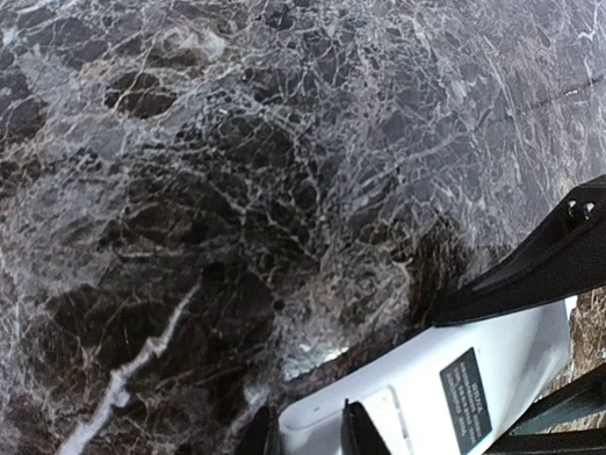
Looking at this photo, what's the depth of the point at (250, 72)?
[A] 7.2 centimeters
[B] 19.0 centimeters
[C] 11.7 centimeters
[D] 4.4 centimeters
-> C
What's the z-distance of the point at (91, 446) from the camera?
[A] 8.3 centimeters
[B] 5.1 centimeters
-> A
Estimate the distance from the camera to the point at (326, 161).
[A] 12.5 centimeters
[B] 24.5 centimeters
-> A
